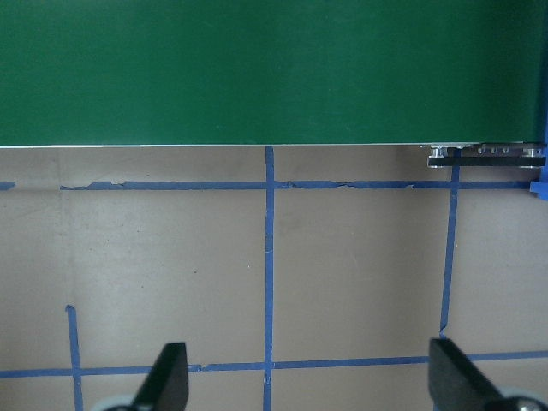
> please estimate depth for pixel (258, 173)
49.0 cm
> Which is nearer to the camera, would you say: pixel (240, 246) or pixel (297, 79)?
pixel (297, 79)
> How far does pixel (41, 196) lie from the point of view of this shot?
47.4 cm
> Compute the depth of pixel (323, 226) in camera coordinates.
50.7 cm
